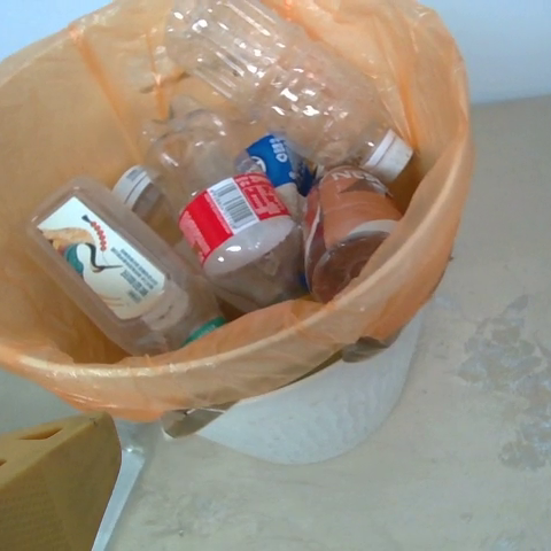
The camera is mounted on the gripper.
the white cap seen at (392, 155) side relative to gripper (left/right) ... right
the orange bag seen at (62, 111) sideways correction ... left 17.8 centimetres
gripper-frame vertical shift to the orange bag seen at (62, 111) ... up 3.6 centimetres
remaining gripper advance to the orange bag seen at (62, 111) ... 22.7 centimetres
